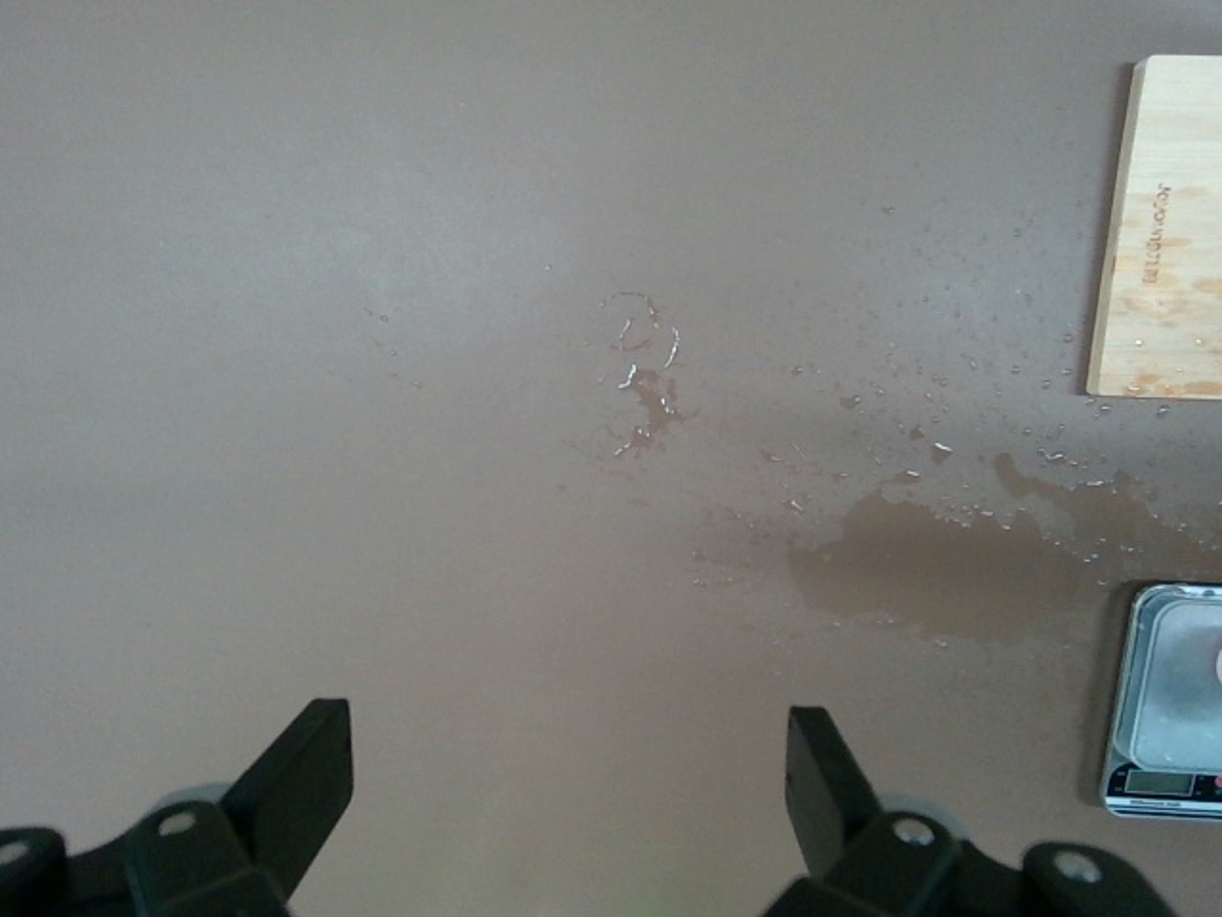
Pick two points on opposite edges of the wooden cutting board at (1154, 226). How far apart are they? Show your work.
Physical size ≈ 23.9 cm
Opposite edges: (1154, 58), (1154, 396)
Apparent size = 396 - 58 = 338 px
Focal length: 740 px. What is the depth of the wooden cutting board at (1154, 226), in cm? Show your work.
Depth = focal length · physical size / apparent size = 740 · 23.9 / 338 = 52.3 cm
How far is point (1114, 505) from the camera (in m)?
0.585
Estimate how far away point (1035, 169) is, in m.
0.542
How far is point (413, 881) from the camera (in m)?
0.661
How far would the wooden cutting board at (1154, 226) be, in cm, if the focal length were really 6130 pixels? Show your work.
Depth = focal length · physical size / apparent size = 6130 · 23.9 / 338 = 433.5 cm
